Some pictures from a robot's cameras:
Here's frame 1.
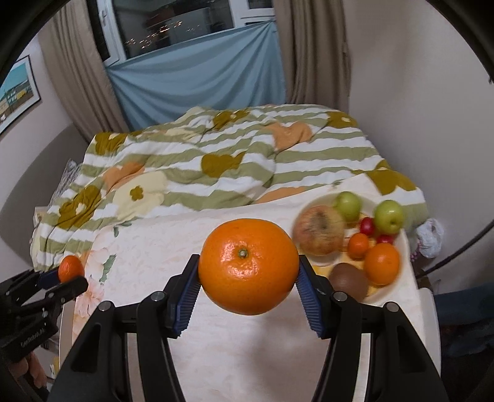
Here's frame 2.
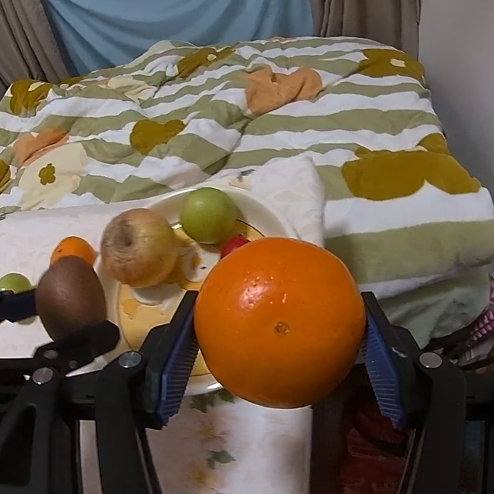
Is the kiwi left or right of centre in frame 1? right
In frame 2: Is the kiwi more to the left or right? left
